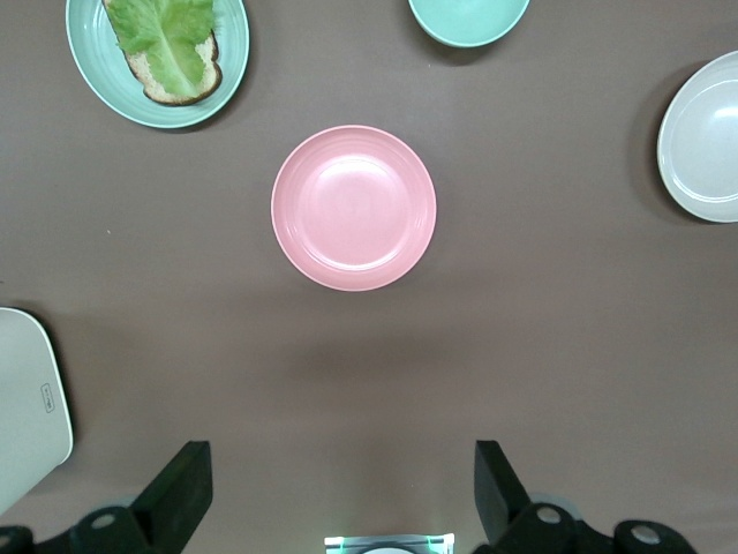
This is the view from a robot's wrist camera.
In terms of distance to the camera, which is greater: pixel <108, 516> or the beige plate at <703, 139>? The beige plate at <703, 139> is deeper.
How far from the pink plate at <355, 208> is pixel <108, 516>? 47.5 centimeters or so.
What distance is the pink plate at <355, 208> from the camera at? The pink plate at <355, 208> sits about 55.5 centimeters away.
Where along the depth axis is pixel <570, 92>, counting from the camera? The camera is 53.1 centimeters from pixel <570, 92>.
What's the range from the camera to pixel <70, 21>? Roughly 48.9 centimeters.
